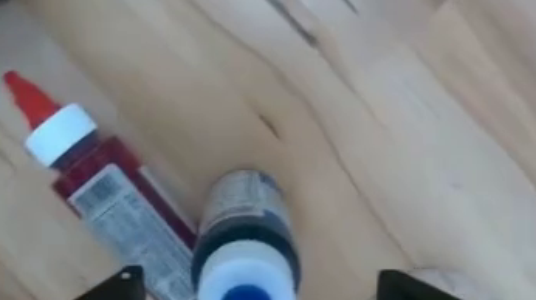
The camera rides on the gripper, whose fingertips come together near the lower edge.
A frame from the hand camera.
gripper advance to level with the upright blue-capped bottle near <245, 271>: 0.027 metres
